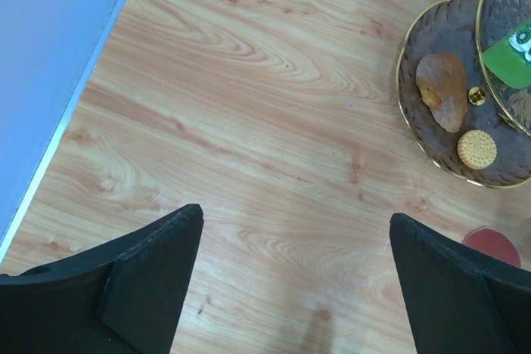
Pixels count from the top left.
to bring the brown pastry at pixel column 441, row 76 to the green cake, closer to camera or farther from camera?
Closer.

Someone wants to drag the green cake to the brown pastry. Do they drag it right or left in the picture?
Left.

